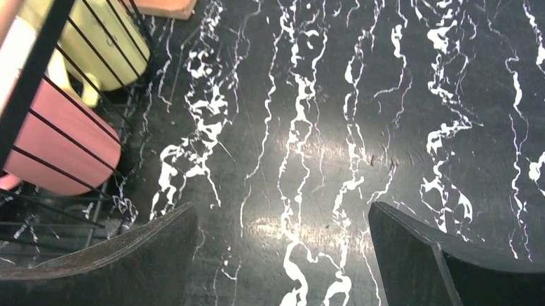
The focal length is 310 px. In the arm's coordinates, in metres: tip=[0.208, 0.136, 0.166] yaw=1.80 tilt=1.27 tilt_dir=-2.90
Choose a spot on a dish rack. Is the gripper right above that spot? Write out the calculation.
Dish rack: pixel (47, 225)
Where the gripper would land: (291, 251)
Error right in the picture ~ -0.243 m
Error up in the picture ~ 0.027 m
Picture right, in the arm's axes = (cos(yaw), sin(yaw)) = (cos(1.80), sin(1.80)) = (-0.227, 0.974)
Picture up, in the arm's axes = (-sin(yaw), cos(yaw)) = (-0.974, -0.227)
Move = error right * picture right + error up * picture up = -0.243 * (-0.227, 0.974) + 0.027 * (-0.974, -0.227) = (0.029, -0.243) m
Goal = tip + move = (0.208, 0.136) + (0.029, -0.243) = (0.237, -0.107) m
Distance to move = sqrt(0.029**2 + (-0.243)**2) = 0.245 m
Lined up (within 0.02 m)? 0.245 >= 0.02, so no
